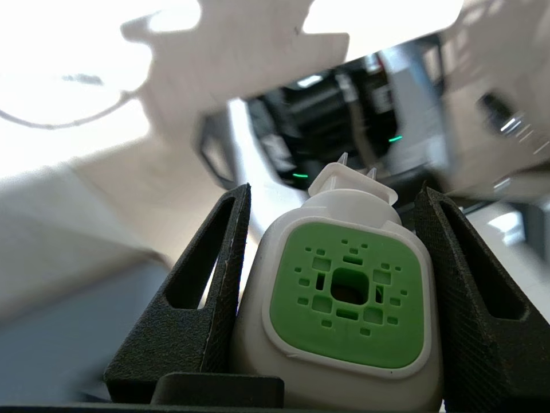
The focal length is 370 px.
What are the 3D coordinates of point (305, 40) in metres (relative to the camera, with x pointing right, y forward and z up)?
(0.023, 0.276, 0.123)

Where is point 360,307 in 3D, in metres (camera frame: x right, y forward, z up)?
(0.020, 0.086, -0.024)

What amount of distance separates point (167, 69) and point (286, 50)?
3.46 inches

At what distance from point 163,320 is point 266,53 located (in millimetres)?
239

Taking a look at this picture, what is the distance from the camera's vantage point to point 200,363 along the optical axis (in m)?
0.074

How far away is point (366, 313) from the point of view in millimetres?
87

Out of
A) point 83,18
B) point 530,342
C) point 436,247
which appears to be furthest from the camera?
point 83,18

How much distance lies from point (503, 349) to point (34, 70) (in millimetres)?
305

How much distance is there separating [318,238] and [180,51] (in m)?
0.220

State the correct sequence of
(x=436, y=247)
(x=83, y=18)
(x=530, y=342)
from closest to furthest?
(x=530, y=342), (x=436, y=247), (x=83, y=18)

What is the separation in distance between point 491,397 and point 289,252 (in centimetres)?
5.4

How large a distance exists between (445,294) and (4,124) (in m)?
0.311

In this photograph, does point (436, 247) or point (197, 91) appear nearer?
point (436, 247)

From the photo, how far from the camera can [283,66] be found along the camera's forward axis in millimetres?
286

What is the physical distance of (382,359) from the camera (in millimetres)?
80

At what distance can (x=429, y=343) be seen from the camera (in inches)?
3.27

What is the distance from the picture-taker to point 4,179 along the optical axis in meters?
0.309

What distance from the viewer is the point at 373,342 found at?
0.270 feet

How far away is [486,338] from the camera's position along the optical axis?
0.244ft

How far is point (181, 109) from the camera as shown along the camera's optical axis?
295 mm

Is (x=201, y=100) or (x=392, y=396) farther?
(x=201, y=100)

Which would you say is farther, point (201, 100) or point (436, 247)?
point (201, 100)

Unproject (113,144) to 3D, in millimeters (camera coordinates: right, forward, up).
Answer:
(-129, 307, 49)
